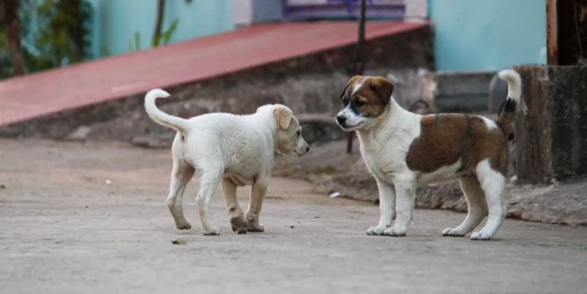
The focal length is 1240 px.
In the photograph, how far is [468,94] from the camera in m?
13.8

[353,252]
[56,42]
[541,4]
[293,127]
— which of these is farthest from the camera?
[56,42]

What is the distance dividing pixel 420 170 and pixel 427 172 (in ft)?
0.17

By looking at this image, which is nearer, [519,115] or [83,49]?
[519,115]

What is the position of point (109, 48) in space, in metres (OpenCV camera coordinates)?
(-3.66, -1.95, 24.53)

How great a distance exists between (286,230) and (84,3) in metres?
18.2

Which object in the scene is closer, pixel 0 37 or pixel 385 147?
pixel 385 147

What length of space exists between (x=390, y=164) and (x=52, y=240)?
6.67ft

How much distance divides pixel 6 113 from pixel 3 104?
683 mm

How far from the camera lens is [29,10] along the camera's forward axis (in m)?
25.7

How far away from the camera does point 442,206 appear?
32.6ft

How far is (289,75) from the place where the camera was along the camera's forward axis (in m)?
15.4

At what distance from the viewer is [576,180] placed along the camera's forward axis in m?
9.42

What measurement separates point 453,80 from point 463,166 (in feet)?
20.9

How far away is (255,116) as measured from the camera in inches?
314

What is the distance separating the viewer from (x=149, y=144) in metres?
14.9

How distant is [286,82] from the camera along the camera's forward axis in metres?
15.4

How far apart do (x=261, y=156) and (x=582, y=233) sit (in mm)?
2155

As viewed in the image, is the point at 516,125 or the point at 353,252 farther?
the point at 516,125

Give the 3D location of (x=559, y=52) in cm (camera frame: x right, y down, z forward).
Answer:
(213, -76, 989)

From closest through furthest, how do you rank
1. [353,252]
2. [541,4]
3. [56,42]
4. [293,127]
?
[353,252], [293,127], [541,4], [56,42]

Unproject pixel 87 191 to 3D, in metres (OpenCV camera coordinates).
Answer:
(-1.82, 0.39, 10.89)

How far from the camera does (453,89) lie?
13773mm
